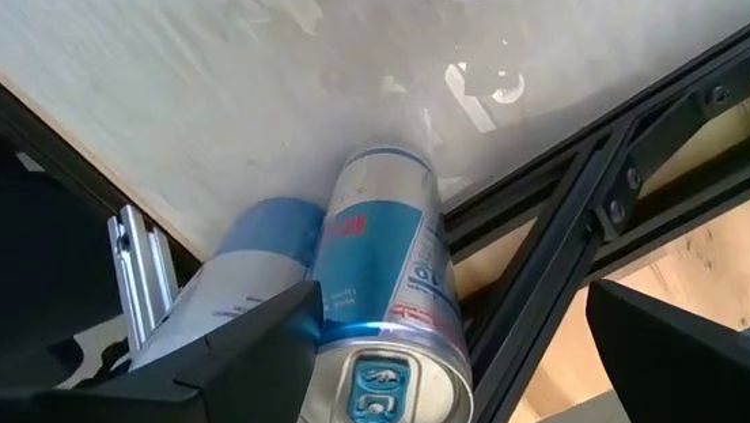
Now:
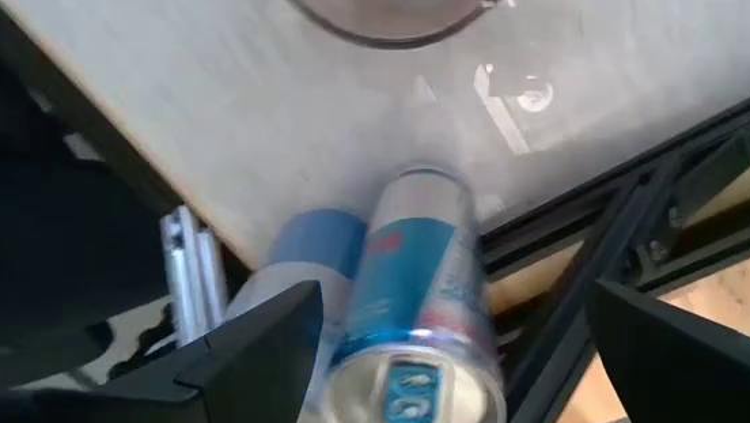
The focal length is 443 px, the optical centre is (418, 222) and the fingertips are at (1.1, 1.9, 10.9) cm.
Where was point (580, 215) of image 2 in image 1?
[542, 186]
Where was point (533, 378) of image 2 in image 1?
[486, 367]
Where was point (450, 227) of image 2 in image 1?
[416, 212]
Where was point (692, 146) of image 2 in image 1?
[645, 107]
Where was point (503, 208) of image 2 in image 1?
[465, 185]
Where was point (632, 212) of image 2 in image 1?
[590, 178]
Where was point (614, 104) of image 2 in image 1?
[568, 70]
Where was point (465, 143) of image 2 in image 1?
[424, 119]
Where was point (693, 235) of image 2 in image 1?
[656, 200]
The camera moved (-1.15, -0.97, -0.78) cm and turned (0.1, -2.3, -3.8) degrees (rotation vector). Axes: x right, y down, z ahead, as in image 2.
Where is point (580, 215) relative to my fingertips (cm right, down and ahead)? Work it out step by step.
Match in image 1: (542, 186)
Lens distortion: small
With the camera's turn undone = (542, 186) rotated by (-0.1, 2.3, 3.8) degrees = (564, 195)
Parallax in y = 195 - 215 = -20 px
Pixels from centre = 195 - 222 = -27 px
Depth = (focal length · move down - pixels from centre · move ahead) / parallax = (443 · (-0.97) - (-27) · (-0.78)) / (-20) = (-429.71 - 21.06) / (-20) = -450.77 / (-20) = 22.5 cm
Right of the camera = (x - centre x) · depth / focal length = (580 - 418) · 22.5 / 443 = 8.2 cm
Down from the camera = (y - centre y) · depth / focal length = (215 - 222) · 22.5 / 443 = -0.4 cm
From the fingertips = (right, down, depth) - fingertips = (8.2, -0.4, 22.5) - (1.1, 1.9, 10.9) = (7.1, -2.3, 11.6) cm
Would the fingertips close on that exact spot? no
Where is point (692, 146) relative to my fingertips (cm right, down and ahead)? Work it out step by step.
Match in image 1: (645, 107)
Lens distortion: small
With the camera's turn undone = (645, 107) rotated by (-0.1, 2.3, 3.8) degrees = (675, 122)
Parallax in y = 122 - 146 = -24 px
Pixels from centre = 122 - 222 = -100 px
Depth = (focal length · move down - pixels from centre · move ahead) / parallax = (443 · (-0.97) - (-100) · (-0.78)) / (-24) = (-429.71 - 78) / (-24) = -507.71 / (-24) = 21.2 cm
Right of the camera = (x - centre x) · depth / focal length = (692 - 418) · 21.2 / 443 = 13.1 cm
Down from the camera = (y - centre y) · depth / focal length = (146 - 222) · 21.2 / 443 = -3.6 cm
From the fingertips = (right, down, depth) - fingertips = (13.1, -3.6, 21.2) - (1.1, 1.9, 10.9) = (12.0, -5.5, 10.3) cm
Would the fingertips close on that exact spot? no
